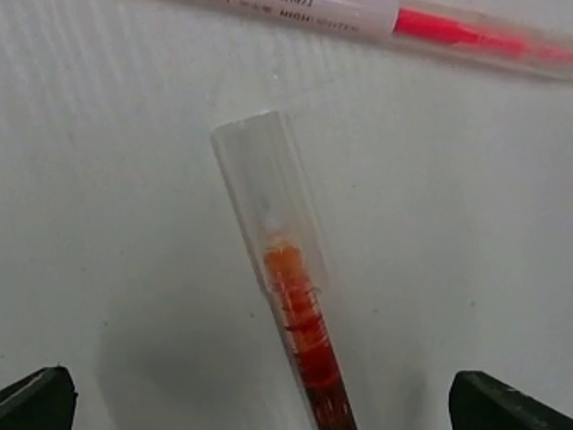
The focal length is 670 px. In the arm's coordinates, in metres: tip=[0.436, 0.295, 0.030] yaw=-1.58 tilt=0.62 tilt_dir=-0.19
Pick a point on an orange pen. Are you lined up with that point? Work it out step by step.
Orange pen: at (318, 396)
Going straight down, the gripper lands at: (249, 354)
Error right in the image ≈ 0.017 m
Error up in the image ≈ -0.009 m
Image right, in the arm's axes = (cos(yaw), sin(yaw)) = (cos(-1.58), sin(-1.58)) = (-0.009, -1.000)
Image up, in the arm's axes = (-sin(yaw), cos(yaw)) = (1.000, -0.009)
Move = error right · image right + error up · image up = 0.017 · (-0.009, -1.000) + (-0.009) · (1.000, -0.009) = (-0.009, -0.017) m
New position = tip + move = (0.436, 0.295) + (-0.009, -0.017) = (0.427, 0.278) m
Distance to move = √((-0.009)² + (-0.017)²) = 0.019 m
Lined up (within 0.02 m)? 0.019 < 0.02, so yes
